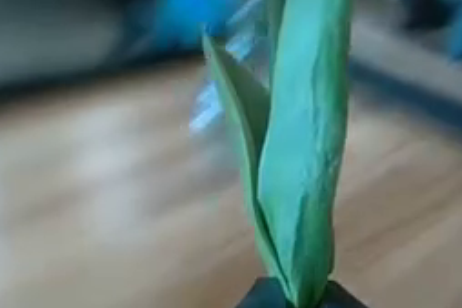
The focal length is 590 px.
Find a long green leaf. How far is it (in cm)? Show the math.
Pixel: (310, 79)
Edges: (274, 89), (346, 96)
Size in the image = sqrt((346 - 274)^2 + (96 - 89)^2) = 72 px
Real size ≈ 1.3 cm
Distance from the camera = focal length * real size / size in the image = 590 * 1.3 / 72 = 10.7 cm
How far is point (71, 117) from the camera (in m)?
0.46
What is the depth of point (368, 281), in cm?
36.2
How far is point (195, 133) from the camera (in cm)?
47.5
